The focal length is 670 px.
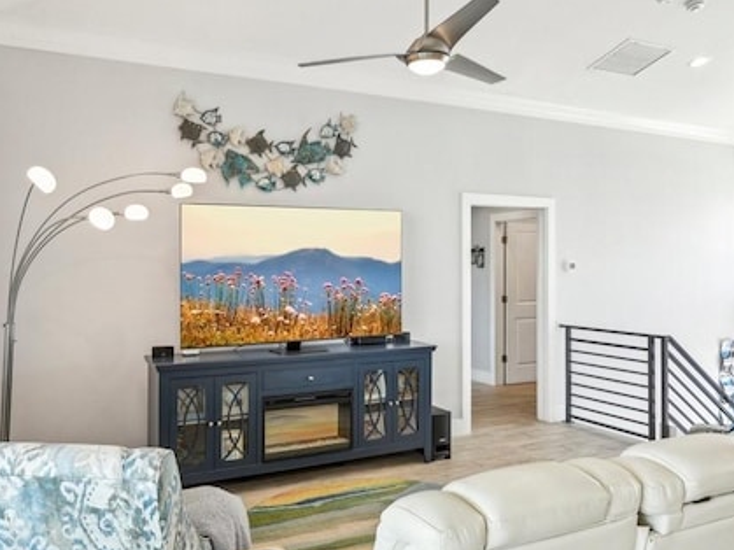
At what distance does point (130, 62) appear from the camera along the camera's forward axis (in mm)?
4423

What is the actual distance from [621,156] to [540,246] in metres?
1.31

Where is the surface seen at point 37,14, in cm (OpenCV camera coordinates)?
(-199, -157, 400)

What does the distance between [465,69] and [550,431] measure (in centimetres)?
369

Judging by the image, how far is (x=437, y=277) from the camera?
5650 millimetres

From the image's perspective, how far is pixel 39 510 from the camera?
59.9 inches

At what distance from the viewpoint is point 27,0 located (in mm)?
3861

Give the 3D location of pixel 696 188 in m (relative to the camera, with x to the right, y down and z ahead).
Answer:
(3.53, -0.93, 7.26)

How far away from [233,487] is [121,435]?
32.1 inches

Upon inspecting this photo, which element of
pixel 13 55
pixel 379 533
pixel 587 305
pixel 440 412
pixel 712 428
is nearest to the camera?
pixel 379 533

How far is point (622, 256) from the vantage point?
677 cm

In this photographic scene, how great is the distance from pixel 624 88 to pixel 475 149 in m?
1.50

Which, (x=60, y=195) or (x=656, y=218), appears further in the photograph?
(x=656, y=218)

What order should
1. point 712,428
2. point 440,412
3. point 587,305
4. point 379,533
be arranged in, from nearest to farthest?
point 379,533 → point 712,428 → point 440,412 → point 587,305

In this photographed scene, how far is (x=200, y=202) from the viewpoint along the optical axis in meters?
4.63

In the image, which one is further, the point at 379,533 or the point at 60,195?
the point at 60,195

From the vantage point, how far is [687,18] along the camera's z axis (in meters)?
5.01

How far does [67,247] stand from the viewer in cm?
425

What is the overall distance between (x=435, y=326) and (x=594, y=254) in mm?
2003

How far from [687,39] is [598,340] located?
9.22 ft

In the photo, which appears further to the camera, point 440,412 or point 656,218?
point 656,218

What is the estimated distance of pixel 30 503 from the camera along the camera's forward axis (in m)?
1.52

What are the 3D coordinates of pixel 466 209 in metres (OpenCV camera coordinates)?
(0.86, -0.57, 5.82)
